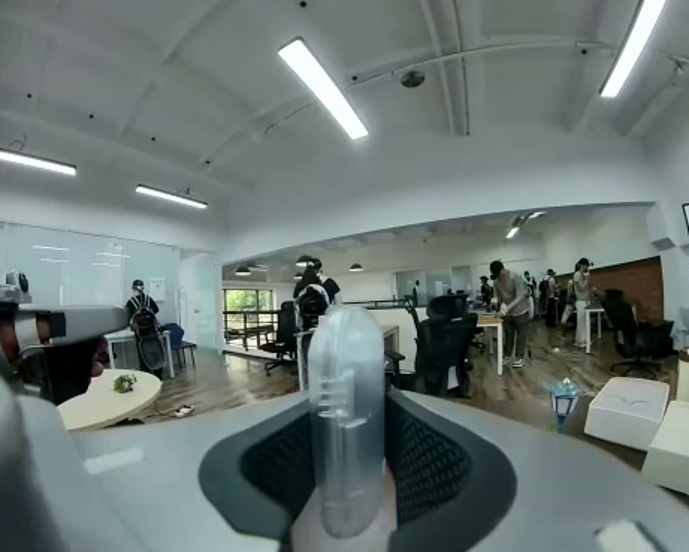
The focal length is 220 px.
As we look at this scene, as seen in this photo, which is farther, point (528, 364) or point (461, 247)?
point (461, 247)

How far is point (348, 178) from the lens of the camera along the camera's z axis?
3.541 m

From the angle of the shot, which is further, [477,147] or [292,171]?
[292,171]

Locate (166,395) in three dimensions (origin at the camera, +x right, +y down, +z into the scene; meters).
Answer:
(-2.331, 1.510, 2.322)

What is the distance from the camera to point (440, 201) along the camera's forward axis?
2839mm

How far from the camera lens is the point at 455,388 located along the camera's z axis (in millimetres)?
1387

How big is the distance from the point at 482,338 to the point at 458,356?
3.156m

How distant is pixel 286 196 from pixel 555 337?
6109 mm

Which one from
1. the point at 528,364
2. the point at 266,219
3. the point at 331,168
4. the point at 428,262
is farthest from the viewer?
the point at 428,262

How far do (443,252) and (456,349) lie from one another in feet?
13.673

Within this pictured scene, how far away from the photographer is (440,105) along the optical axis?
239.6cm

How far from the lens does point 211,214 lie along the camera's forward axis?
492.2cm

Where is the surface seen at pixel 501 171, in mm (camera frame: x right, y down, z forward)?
(2048, -1415, 2437)

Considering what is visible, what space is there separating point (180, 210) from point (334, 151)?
3504 mm

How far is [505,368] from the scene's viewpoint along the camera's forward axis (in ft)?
8.240

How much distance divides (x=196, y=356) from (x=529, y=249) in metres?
8.145

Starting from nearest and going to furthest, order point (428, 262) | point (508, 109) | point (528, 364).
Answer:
1. point (508, 109)
2. point (528, 364)
3. point (428, 262)

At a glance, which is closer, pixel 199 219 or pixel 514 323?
pixel 514 323

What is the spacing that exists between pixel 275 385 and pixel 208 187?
162.58 inches

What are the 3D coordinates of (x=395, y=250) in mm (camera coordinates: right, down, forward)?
(1285, -654, 5607)

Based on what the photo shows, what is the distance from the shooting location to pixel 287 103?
2.556 metres

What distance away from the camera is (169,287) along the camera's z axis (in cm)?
397.5

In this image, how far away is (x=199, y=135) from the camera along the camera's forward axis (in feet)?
9.332
